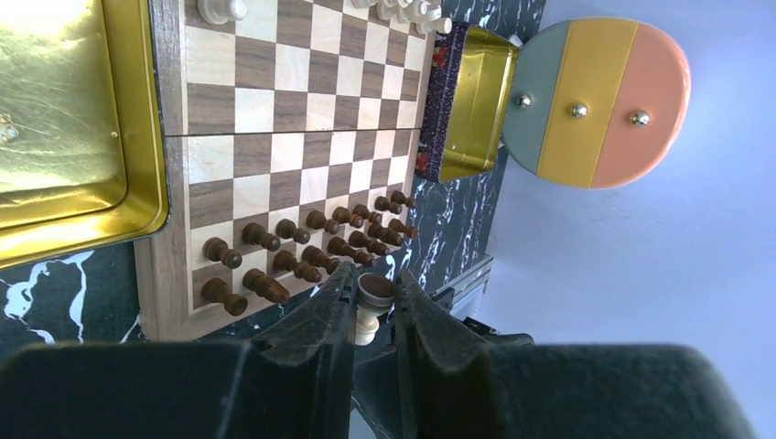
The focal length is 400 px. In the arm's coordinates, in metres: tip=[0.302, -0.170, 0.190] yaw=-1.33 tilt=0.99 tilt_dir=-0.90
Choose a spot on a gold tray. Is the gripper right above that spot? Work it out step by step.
Gold tray: at (81, 155)
Spot straight below the gripper: (165, 178)
Gap right in the picture: about -0.029 m
Gap up in the picture: about 0.019 m
Picture right, in the arm's axes = (cos(yaw), sin(yaw)) = (cos(-1.33), sin(-1.33)) = (0.238, -0.971)
Picture up, in the arm's axes = (-sin(yaw), cos(yaw)) = (0.971, 0.238)
Move = gap right * picture right + gap up * picture up = -0.029 * (0.238, -0.971) + 0.019 * (0.971, 0.238) = (0.012, 0.033) m
New position = tip + move = (0.302, -0.170) + (0.012, 0.033) = (0.314, -0.137) m
Distance to move = sqrt(0.012^2 + 0.033^2) = 0.035 m
Lined up (within 0.02 m)? 0.035 >= 0.02, so no
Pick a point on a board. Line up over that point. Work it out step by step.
Board: at (306, 75)
Spot straight below the gripper: (165, 178)
Gap right in the picture: about 0.115 m
Gap up in the picture: about 0.041 m
Picture right, in the arm's axes = (cos(yaw), sin(yaw)) = (cos(-1.33), sin(-1.33)) = (0.238, -0.971)
Picture up, in the arm's axes = (-sin(yaw), cos(yaw)) = (0.971, 0.238)
Move = gap right * picture right + gap up * picture up = 0.115 * (0.238, -0.971) + 0.041 * (0.971, 0.238) = (0.067, -0.102) m
New position = tip + move = (0.302, -0.170) + (0.067, -0.102) = (0.369, -0.272) m
Distance to move = sqrt(0.067^2 + (-0.102)^2) = 0.122 m
Lined up before moving (within 0.02 m)? 0.122 >= 0.02, so no
